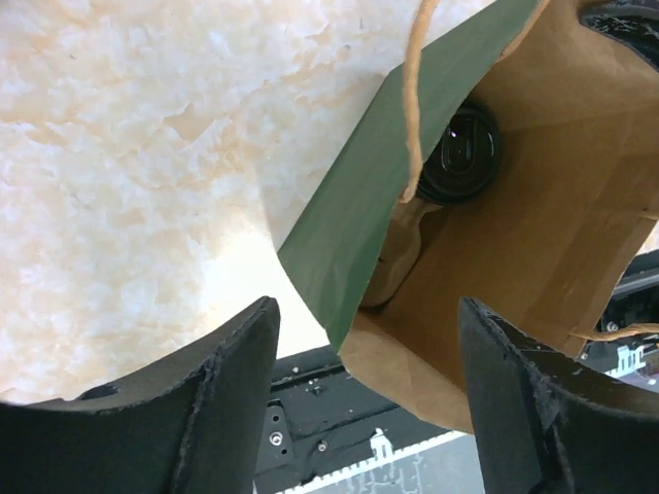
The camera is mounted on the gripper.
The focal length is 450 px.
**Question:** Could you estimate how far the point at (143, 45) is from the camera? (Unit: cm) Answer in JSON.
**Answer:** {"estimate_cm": 39.3}

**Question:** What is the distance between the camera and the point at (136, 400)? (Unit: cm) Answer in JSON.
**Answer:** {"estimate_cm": 6.7}

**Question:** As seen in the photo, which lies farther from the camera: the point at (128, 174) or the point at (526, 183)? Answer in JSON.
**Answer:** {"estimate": "point at (128, 174)"}

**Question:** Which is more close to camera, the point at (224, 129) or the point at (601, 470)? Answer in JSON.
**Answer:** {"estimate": "point at (601, 470)"}

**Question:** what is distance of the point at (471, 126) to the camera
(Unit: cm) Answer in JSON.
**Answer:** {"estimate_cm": 35.0}

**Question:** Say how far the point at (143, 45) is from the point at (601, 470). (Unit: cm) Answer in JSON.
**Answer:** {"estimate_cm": 43.9}

